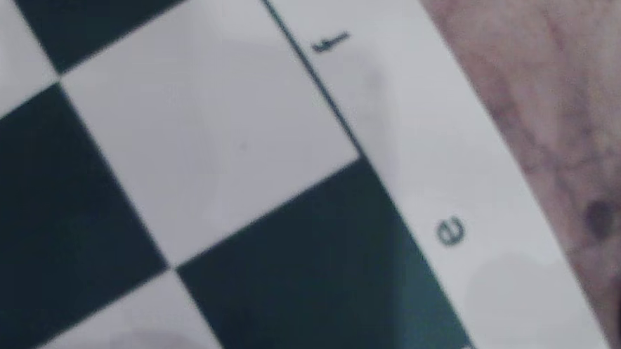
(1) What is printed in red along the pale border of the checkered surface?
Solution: Letters, but they're dark, not red
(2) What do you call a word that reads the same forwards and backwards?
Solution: A palindrome
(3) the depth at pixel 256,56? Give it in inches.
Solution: 5.7 inches.
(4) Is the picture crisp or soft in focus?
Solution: Soft and slightly blurry
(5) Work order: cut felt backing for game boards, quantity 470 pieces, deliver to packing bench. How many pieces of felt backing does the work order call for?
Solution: 470 pieces
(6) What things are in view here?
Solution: Part of a checkered board on a mottled brownish surface
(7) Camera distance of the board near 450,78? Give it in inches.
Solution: 5.8 inches.
